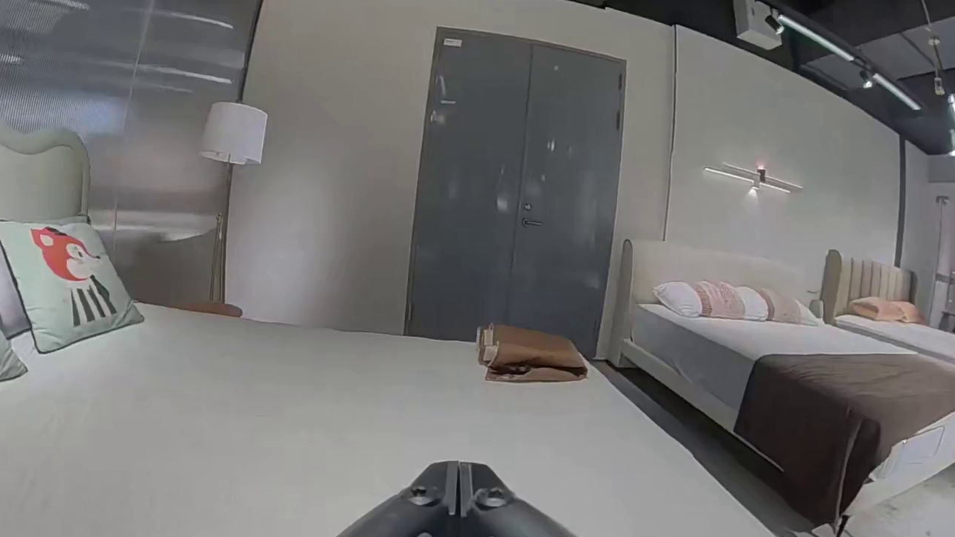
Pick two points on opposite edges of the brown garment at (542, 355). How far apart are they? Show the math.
Real size ≈ 28.6 cm
Edges: (478, 352), (582, 357)
Size in the image = √((582 - 478)² + (357 - 352)²) = 104 px
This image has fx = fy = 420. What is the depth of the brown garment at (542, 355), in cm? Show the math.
Distance from the camera = focal length × real size / size in the image = 420 × 28.6 / 104 = 115.5 cm
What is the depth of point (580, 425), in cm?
81.1
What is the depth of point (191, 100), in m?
2.041
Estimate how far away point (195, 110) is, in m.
2.106
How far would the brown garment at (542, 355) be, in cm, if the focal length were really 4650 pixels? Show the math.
Distance from the camera = focal length × real size / size in the image = 4650 × 28.6 / 104 = 1278.8 cm
